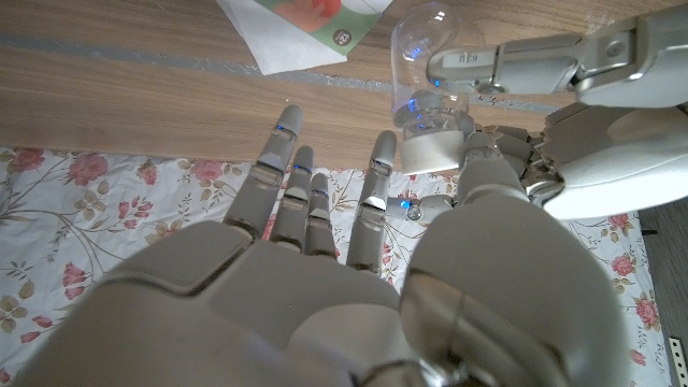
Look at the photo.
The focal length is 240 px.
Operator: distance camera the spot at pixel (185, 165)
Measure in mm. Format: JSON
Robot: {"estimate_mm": 503}
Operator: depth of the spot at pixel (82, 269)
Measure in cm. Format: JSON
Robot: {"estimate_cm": 41.9}
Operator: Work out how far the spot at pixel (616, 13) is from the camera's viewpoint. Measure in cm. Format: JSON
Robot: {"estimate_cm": 24.5}
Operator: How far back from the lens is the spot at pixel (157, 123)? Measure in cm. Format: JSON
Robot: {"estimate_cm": 37.8}
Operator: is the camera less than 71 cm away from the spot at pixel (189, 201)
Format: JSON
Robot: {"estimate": true}
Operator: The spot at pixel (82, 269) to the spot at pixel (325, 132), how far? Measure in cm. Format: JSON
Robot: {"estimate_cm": 48.0}
